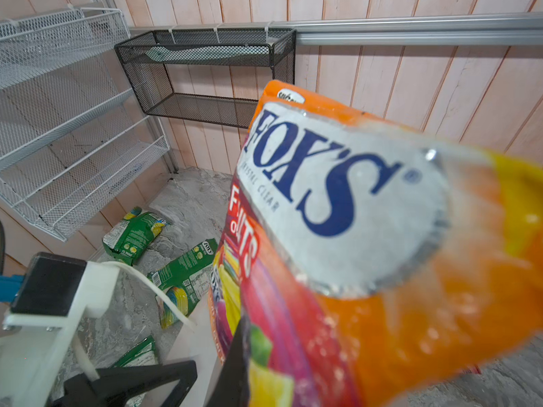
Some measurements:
Check which of pixel (425, 27) and pixel (120, 19) is farther from the camera.
pixel (120, 19)
Answer this for the image: pixel (33, 181) closer to the camera than pixel (180, 190)? Return a boolean.
true
Give me the depth of pixel (497, 88).
39.7 centimeters
